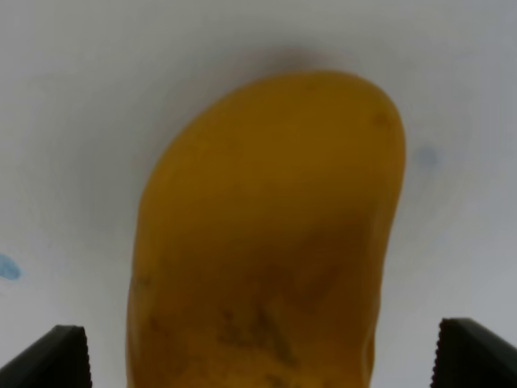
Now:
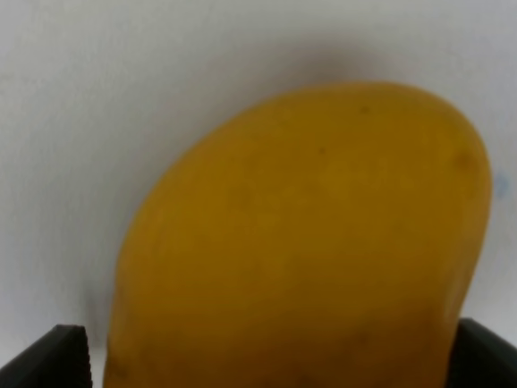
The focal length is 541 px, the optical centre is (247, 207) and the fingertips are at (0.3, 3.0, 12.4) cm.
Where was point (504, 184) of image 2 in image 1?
[430, 155]
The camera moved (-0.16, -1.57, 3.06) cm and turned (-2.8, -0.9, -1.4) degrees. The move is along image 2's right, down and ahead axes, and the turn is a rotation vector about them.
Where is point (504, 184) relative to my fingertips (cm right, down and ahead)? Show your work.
Match in image 1: (430, 155)
Lens distortion: small
With the camera's turn undone = (430, 155) rotated by (2.8, 0.9, 1.4) degrees = (442, 132)
Parallax in x = 442 - 504 = -62 px
Pixels from centre = 442 - 247 = 195 px
Depth = (focal length · move right - pixels from centre · move ahead) / parallax = (541 · (-0.16) - 195 · 3.06) / (-62) = (-86.56 - 596.7) / (-62) = -683.26 / (-62) = 11.0 cm
Right of the camera = (x - centre x) · depth / focal length = (504 - 247) · 11.0 / 541 = 5.2 cm
Down from the camera = (y - centre y) · depth / focal length = (184 - 207) · 11.0 / 541 = -0.5 cm
From the fingertips = (right, down, depth) - fingertips = (5.2, -0.5, 11.0) - (0.3, 3.0, 12.4) = (4.9, -3.5, -1.4) cm
Is that point where the fingertips would close? no
